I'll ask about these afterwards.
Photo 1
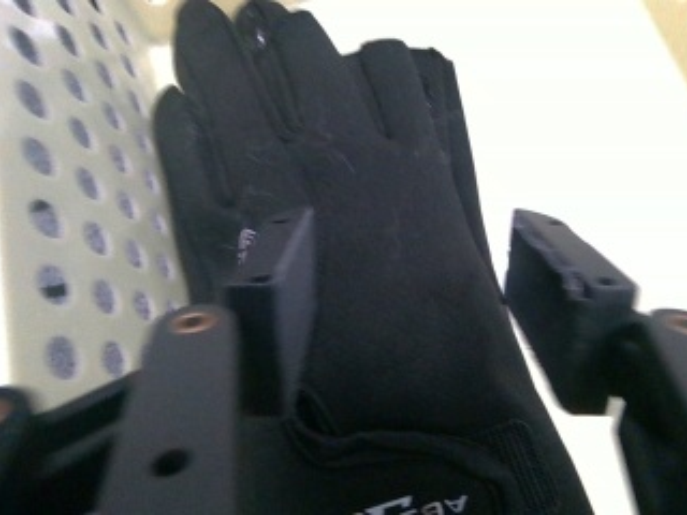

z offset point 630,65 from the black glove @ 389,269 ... 4.1 cm
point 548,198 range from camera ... 15.3 cm
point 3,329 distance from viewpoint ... 8.7 cm
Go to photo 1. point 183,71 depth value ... 16.6 cm
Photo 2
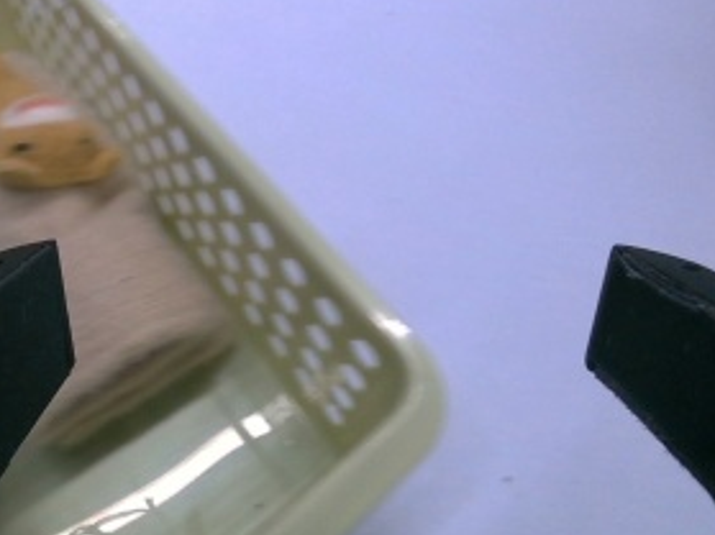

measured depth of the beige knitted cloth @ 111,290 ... 16.7 cm
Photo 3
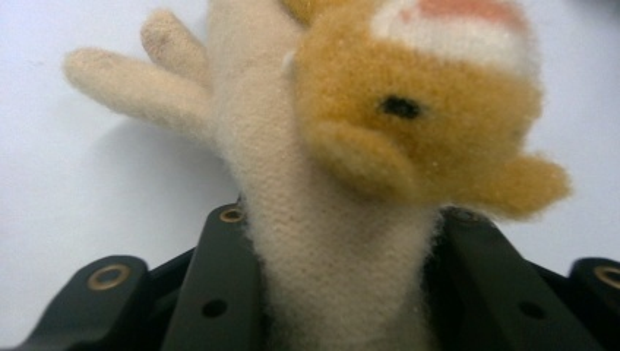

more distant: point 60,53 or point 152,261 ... point 60,53
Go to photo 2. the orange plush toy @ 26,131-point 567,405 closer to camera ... the orange plush toy @ 26,131
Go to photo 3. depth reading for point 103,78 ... 9.3 cm
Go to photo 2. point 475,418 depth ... 21.4 cm
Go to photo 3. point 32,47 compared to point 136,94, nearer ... point 136,94
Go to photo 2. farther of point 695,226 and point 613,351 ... point 695,226
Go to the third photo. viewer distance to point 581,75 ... 14.5 cm
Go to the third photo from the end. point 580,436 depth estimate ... 13.2 cm
